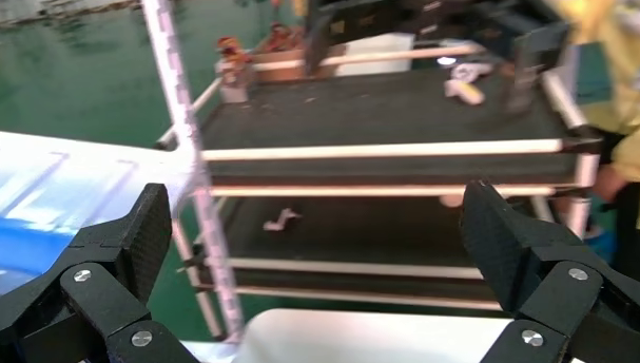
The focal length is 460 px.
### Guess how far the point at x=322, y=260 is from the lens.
1.448 meters.

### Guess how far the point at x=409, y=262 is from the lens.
1.391 meters.

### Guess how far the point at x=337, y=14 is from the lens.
0.273 meters.

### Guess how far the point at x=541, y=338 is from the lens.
0.087 meters.

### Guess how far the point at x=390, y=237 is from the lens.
1.513 meters.

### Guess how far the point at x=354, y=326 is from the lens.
0.791 meters.

